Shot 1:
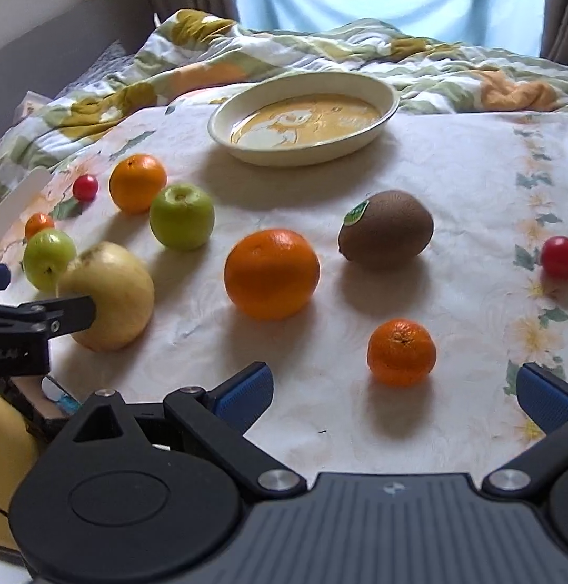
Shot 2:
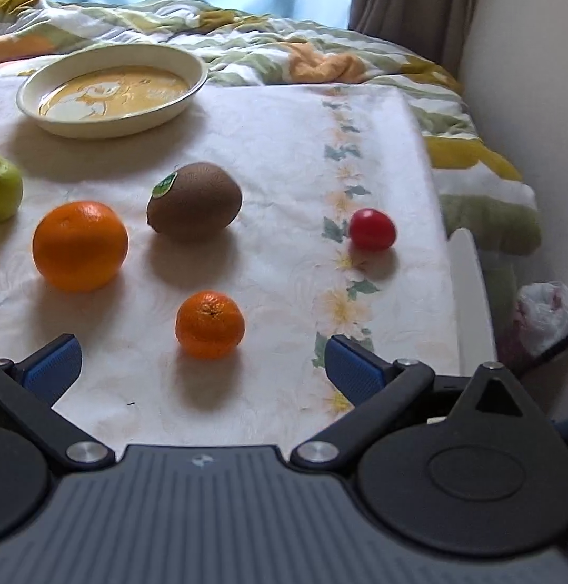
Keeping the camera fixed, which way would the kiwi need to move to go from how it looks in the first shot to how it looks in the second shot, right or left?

left

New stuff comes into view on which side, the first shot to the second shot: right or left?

right

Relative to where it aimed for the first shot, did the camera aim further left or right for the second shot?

right

